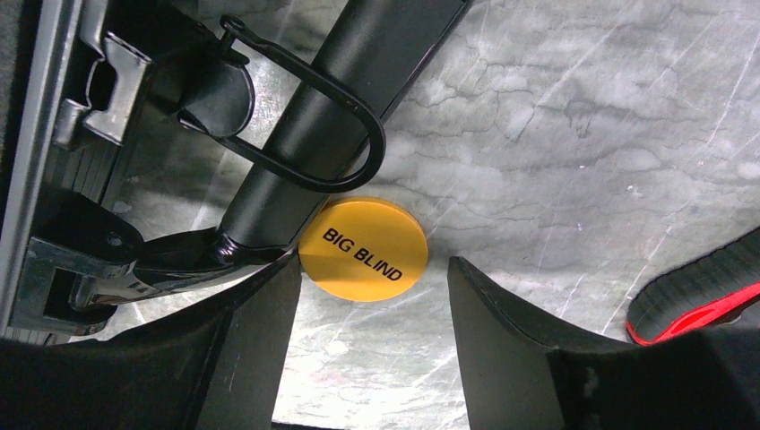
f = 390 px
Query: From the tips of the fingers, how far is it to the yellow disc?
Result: 0.4 in.
